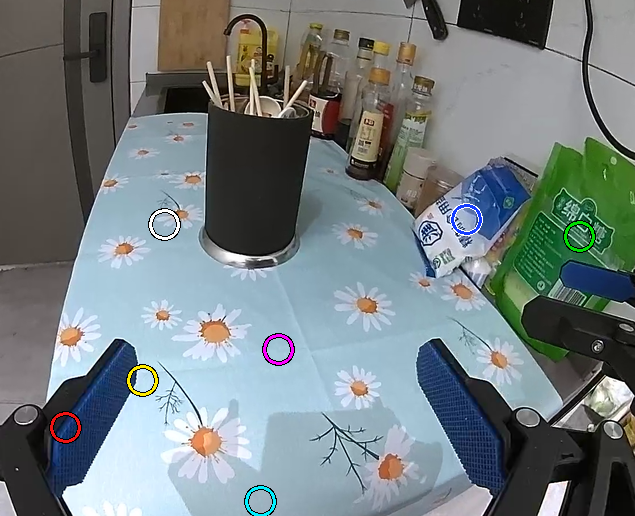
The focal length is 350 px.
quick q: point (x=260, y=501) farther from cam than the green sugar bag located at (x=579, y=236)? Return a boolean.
false
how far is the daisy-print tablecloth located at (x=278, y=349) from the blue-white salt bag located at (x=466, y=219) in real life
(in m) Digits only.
0.296
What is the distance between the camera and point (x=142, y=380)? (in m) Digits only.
0.240
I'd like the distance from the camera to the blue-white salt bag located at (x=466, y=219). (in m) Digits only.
0.432
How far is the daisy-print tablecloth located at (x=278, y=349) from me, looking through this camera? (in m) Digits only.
0.295
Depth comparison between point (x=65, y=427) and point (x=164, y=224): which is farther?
point (x=164, y=224)
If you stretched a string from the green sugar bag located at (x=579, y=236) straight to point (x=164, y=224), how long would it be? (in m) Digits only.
0.489
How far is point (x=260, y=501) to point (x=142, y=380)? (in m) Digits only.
0.131
